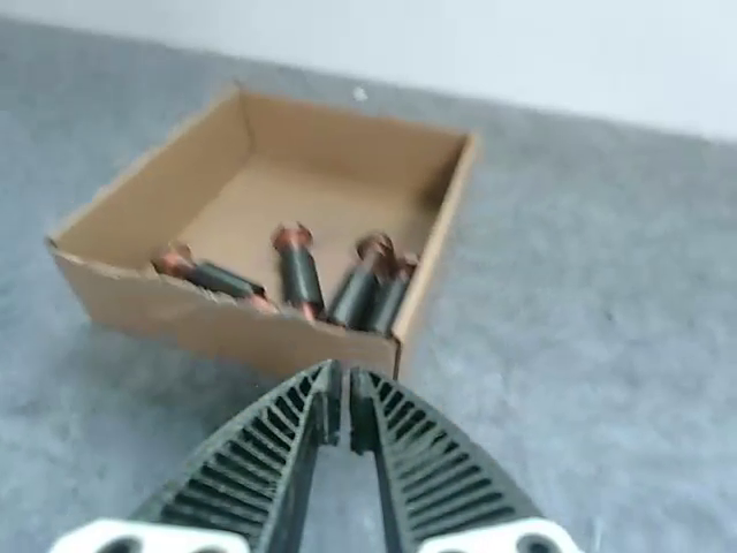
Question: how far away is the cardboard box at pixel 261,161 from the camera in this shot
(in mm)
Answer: 344mm

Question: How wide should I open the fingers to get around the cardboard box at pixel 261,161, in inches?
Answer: 6.1in

